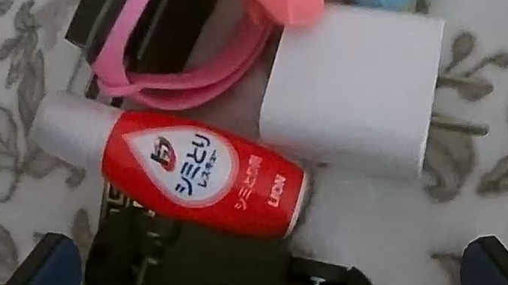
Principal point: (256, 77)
Write the position of the white charger relative to the camera as x, y, z, in inches, using the axes x right, y up, z backward.
Answer:
(0.8, 0.2, -4.4)
